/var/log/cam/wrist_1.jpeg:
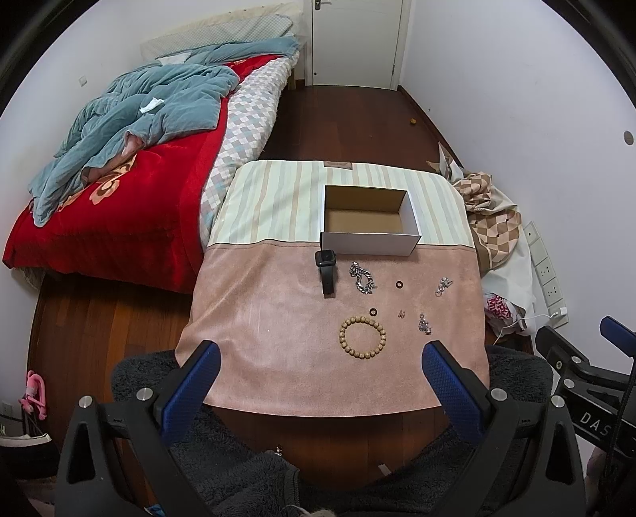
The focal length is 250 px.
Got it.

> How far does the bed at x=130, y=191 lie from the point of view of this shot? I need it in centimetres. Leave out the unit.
50.9
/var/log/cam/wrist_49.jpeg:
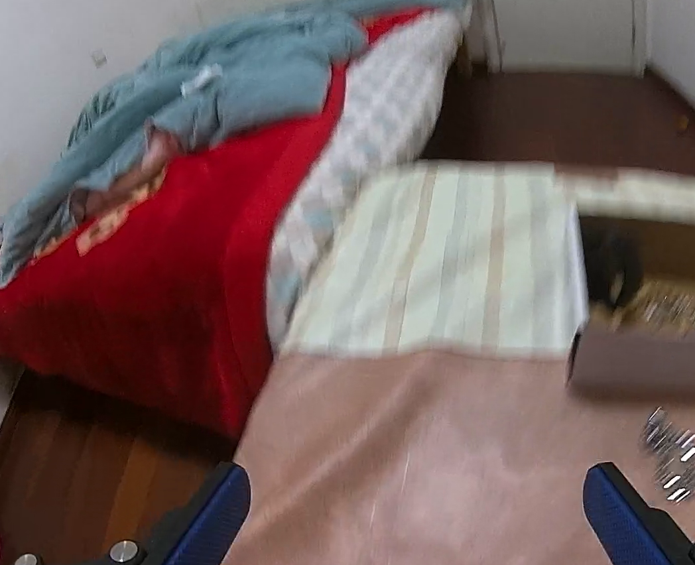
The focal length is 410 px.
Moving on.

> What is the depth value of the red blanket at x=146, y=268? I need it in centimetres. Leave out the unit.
46.5
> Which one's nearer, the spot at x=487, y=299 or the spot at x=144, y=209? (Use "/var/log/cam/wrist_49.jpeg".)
spot at x=487, y=299
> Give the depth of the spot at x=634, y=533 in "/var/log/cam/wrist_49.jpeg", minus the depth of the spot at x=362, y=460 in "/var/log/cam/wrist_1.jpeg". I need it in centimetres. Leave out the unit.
-53.4
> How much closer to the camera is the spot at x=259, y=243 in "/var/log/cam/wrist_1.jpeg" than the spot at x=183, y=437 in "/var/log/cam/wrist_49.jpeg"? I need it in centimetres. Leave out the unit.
40.4
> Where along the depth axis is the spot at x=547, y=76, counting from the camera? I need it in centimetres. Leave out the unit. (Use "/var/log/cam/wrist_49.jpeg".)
181.3
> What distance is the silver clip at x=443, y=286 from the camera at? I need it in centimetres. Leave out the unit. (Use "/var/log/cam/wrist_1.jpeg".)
43.6
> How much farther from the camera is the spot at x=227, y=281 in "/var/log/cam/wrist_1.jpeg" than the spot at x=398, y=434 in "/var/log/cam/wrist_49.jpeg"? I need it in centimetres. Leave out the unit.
17.7
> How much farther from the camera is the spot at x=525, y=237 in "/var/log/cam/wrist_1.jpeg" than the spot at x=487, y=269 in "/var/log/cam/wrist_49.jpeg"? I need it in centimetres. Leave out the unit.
41.8
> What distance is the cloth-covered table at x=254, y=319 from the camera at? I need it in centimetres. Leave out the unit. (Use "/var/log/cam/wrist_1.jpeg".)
40.2
